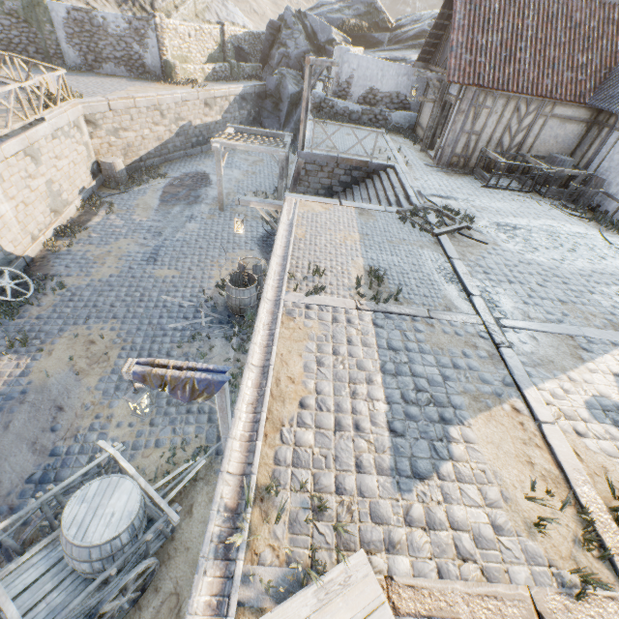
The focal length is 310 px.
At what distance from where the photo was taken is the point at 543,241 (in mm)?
9148

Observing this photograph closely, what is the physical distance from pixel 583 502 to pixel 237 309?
8476mm

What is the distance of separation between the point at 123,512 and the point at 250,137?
46.7 ft

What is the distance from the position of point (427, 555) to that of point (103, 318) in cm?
971

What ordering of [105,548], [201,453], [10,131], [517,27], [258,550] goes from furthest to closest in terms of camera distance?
[517,27] > [10,131] > [201,453] > [105,548] > [258,550]

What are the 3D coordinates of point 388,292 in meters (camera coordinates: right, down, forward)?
(1.63, -0.35, 6.40)

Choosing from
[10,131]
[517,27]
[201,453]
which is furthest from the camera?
[517,27]

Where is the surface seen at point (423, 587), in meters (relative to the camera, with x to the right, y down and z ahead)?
(1.09, 2.66, 2.96)

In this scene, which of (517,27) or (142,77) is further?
(142,77)

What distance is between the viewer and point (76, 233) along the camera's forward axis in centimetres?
1209

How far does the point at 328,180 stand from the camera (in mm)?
13500

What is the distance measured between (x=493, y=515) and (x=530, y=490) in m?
0.65

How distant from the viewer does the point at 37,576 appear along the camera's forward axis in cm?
436

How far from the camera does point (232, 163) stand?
19859 millimetres

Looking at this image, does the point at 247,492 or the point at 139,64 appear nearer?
the point at 247,492

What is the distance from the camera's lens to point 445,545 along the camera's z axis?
10.6 ft

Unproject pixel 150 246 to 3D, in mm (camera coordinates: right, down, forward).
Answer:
(-6233, -2482, 12125)

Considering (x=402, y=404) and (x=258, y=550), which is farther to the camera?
(x=402, y=404)

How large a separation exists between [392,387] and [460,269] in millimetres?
4097

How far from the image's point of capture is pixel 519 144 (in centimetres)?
1269

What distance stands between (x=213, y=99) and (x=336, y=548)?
2419 centimetres

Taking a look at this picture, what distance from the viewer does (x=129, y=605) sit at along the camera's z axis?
14.8 feet

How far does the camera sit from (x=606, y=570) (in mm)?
3256
